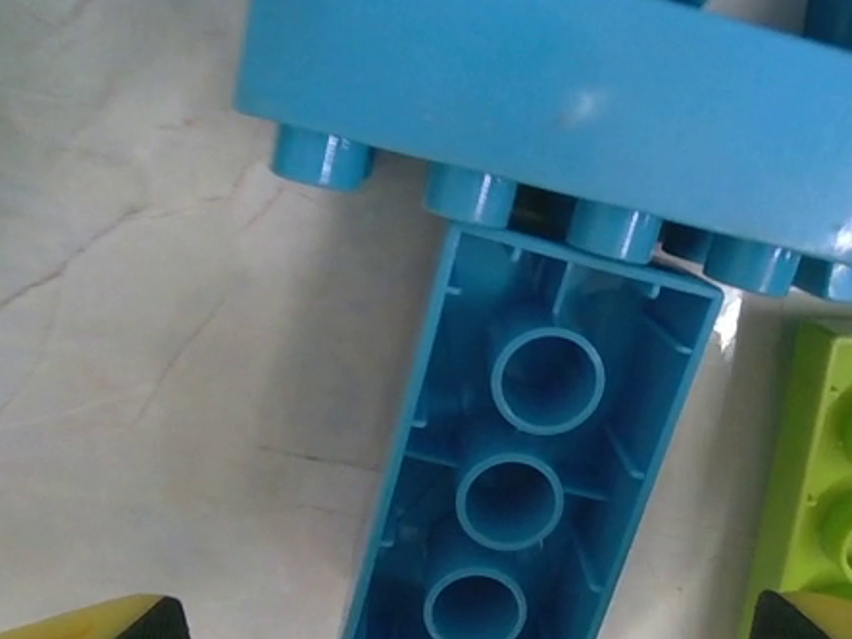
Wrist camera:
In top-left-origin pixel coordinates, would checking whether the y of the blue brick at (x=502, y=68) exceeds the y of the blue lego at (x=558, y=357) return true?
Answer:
No
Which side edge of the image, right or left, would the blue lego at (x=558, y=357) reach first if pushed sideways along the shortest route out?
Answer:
Right
